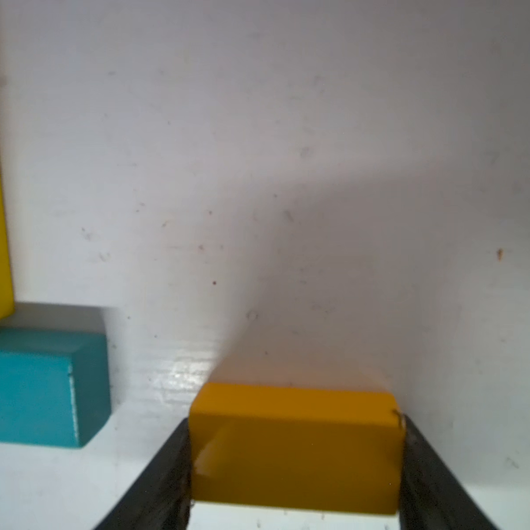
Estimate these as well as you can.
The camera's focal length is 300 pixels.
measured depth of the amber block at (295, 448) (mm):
80
